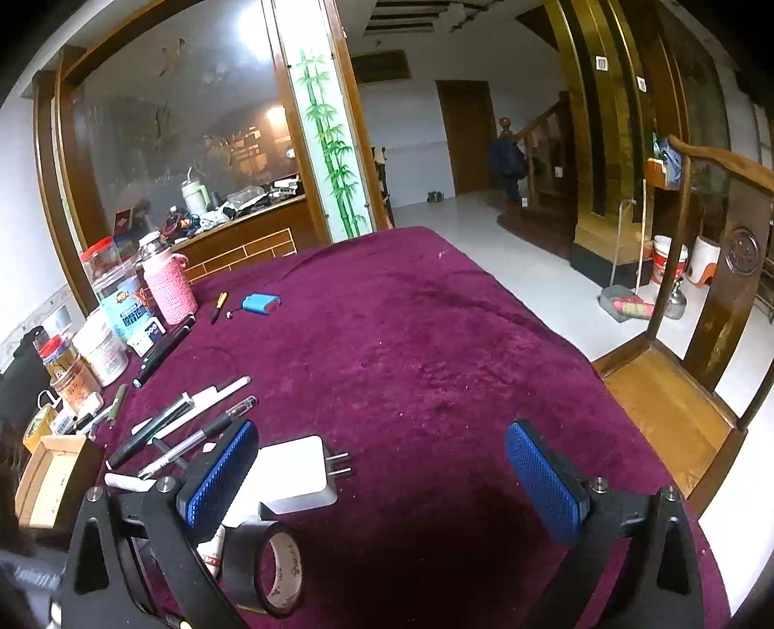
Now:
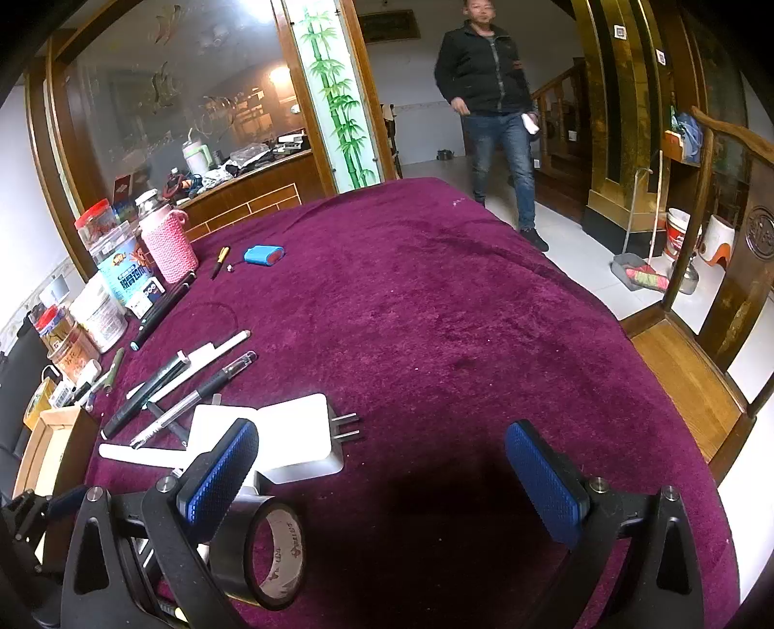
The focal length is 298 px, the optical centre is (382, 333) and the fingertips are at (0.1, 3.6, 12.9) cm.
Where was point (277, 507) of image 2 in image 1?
[280, 530]
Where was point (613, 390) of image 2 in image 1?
[579, 425]
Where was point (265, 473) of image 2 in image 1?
[268, 504]
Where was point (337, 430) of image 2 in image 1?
[331, 467]
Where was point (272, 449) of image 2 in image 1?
[274, 482]
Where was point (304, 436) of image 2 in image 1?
[301, 470]
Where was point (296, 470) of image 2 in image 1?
[295, 501]
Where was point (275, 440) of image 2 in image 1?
[276, 474]
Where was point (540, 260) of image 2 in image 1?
[516, 308]
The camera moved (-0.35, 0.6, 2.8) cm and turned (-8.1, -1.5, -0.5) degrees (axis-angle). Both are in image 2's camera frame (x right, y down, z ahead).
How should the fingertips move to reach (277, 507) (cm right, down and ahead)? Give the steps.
Match in image 1: (280, 530)
Lens distortion: too large to triangulate
Estimated depth: about 11.3 cm
Right of the camera: about -4.8 cm
Down from the camera: about 7.9 cm
Offset = (right, down, depth) - fingertips = (-4.8, 7.9, 11.3) - (0.1, 3.6, 12.9) = (-4.9, 4.3, -1.6) cm
Would closing now pinch that exact spot? no
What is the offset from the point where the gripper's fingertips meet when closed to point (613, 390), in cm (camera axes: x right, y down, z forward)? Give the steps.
Match in image 1: (579, 425)
Lens distortion: too large to triangulate
Estimated depth: about 14.3 cm
Right of the camera: about 14.6 cm
Down from the camera: about 3.6 cm
Offset = (right, down, depth) - fingertips = (14.6, 3.6, 14.3) - (0.1, 3.6, 12.9) = (14.5, 0.0, 1.4) cm
Would closing now pinch that exact spot? no
